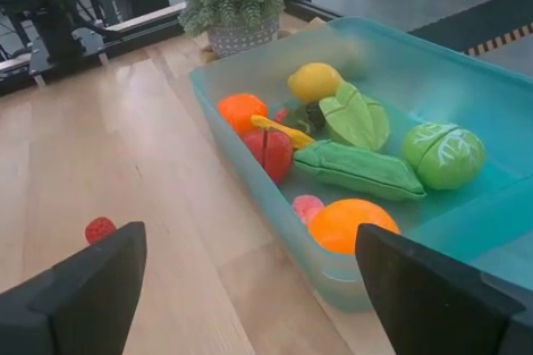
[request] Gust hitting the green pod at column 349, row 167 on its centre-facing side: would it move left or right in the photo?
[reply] right
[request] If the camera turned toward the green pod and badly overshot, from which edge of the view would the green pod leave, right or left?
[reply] left
